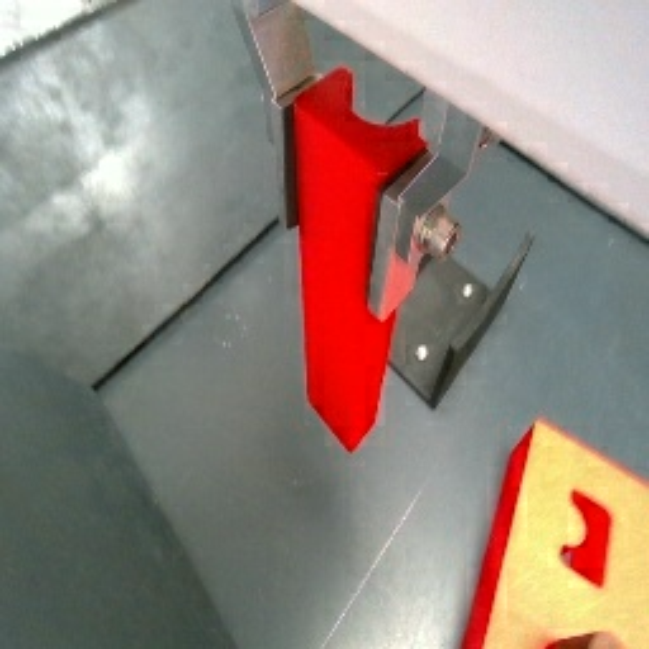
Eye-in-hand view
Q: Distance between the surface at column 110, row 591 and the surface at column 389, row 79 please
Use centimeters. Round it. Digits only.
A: 49
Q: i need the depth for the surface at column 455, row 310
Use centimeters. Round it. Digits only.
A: 38
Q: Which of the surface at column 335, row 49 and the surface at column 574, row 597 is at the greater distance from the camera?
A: surface at column 335, row 49
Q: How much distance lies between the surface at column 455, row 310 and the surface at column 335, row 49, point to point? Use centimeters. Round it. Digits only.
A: 25
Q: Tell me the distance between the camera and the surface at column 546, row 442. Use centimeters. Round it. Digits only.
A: 28
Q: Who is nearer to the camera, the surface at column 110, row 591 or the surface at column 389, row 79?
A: surface at column 110, row 591
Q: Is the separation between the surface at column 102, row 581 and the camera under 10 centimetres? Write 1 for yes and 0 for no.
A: 0
